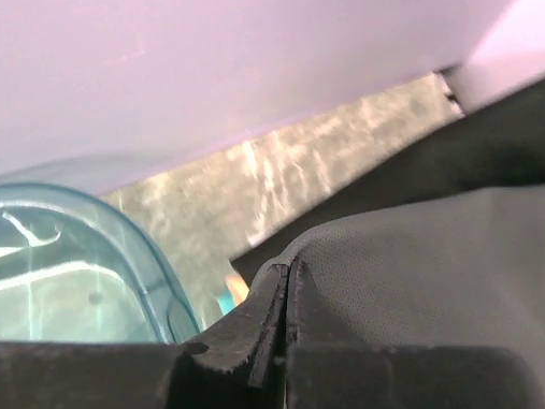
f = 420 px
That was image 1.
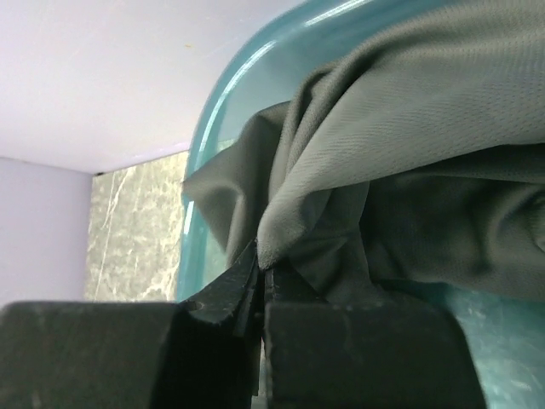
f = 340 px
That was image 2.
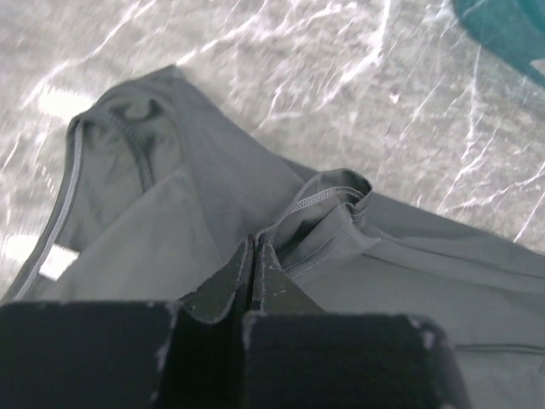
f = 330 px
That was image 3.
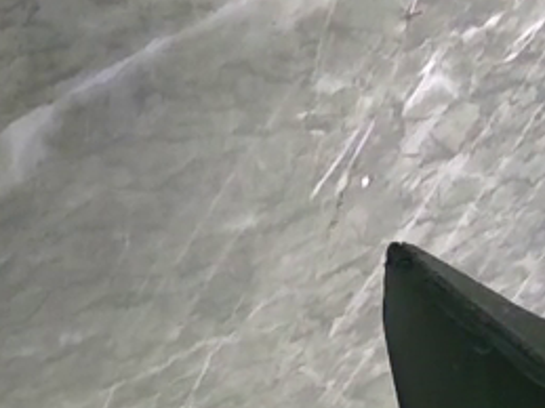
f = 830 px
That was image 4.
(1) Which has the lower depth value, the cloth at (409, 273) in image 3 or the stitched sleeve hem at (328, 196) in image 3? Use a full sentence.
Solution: Of the cloth at (409, 273) in image 3 and the stitched sleeve hem at (328, 196) in image 3, nearest the camera position is the stitched sleeve hem.
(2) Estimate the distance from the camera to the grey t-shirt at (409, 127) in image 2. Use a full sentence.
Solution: From where the picture was taken, the grey t-shirt at (409, 127) in image 2 is about 8.8 cm away.
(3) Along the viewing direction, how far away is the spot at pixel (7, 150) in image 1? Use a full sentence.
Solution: Along the camera's viewing axis, the spot at pixel (7, 150) in image 1 is 20.9 cm out.
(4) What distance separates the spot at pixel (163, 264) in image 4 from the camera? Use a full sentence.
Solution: The spot at pixel (163, 264) in image 4 sits 22.2 cm from the camera.
